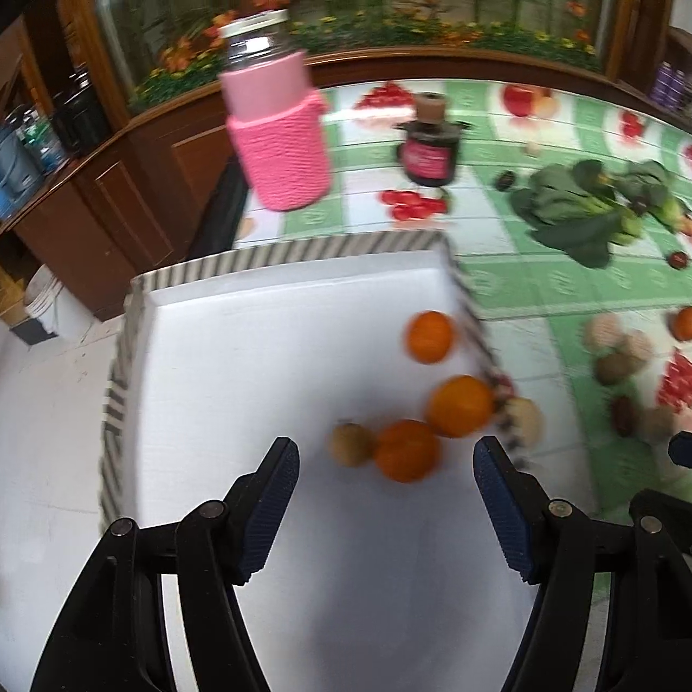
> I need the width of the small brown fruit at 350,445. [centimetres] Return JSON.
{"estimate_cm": 2.3}
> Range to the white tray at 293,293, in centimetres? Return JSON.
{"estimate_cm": 22.2}
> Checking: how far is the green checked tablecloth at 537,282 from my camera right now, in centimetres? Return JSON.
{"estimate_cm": 23.5}
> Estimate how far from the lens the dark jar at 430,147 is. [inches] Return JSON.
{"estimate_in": 9.9}
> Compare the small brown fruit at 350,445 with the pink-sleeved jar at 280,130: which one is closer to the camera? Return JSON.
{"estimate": "small brown fruit"}
